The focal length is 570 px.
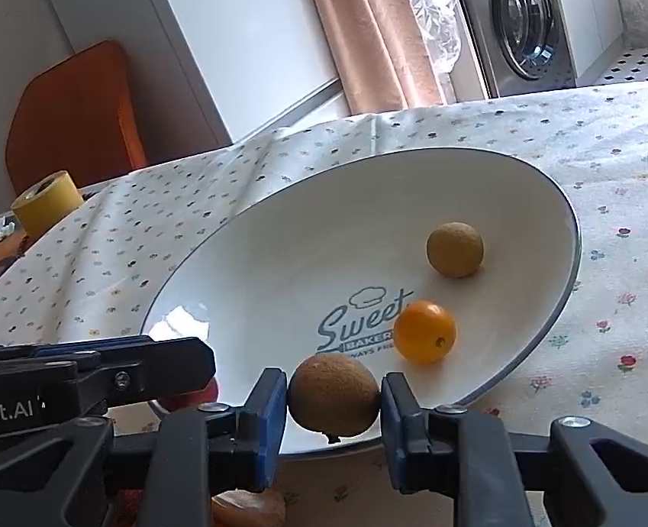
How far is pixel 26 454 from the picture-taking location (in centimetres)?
7.7

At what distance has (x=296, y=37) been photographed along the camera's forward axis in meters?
1.155

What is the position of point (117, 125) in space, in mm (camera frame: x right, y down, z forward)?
(-419, -277, 1081)

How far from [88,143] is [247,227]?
38.36 inches

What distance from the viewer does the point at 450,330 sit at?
220 mm

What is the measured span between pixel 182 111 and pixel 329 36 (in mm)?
366

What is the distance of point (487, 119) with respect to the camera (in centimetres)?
41.8

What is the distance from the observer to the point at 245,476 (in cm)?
9.3

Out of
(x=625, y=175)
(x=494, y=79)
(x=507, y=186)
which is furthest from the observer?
(x=494, y=79)

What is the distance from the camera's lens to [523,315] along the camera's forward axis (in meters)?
0.209

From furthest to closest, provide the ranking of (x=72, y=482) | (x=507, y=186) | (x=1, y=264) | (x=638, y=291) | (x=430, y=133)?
(x=1, y=264) > (x=430, y=133) > (x=507, y=186) > (x=638, y=291) > (x=72, y=482)

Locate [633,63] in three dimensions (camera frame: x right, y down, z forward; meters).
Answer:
(1.372, -0.884, 2.151)

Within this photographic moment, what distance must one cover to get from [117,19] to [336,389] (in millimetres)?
1185

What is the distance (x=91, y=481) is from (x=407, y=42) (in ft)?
4.366

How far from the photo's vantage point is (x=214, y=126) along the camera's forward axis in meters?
1.081

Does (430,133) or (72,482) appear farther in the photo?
(430,133)

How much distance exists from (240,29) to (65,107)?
1.513ft

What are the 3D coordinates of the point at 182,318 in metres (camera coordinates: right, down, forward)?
(-0.072, 0.028, 0.284)

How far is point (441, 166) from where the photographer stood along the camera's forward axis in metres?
0.305

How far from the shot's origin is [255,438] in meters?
0.099

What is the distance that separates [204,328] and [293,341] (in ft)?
0.157

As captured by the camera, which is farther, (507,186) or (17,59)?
(17,59)

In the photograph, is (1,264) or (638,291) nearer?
(638,291)
